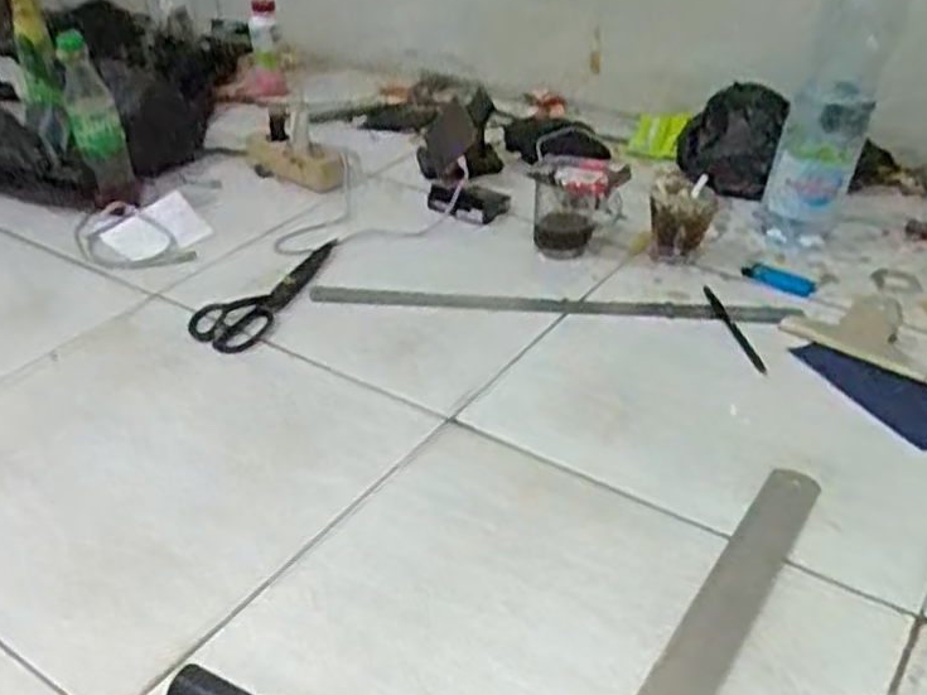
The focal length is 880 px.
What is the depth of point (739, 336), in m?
0.894
